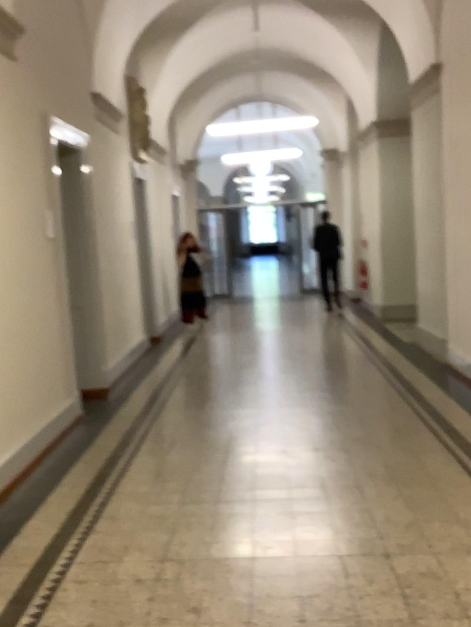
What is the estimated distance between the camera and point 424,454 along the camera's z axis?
504cm

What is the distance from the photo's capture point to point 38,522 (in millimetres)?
4199

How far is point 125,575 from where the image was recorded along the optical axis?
138 inches

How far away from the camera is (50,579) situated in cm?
350

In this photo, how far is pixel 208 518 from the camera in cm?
416

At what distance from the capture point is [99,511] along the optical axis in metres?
4.34

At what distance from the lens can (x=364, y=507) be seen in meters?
4.22
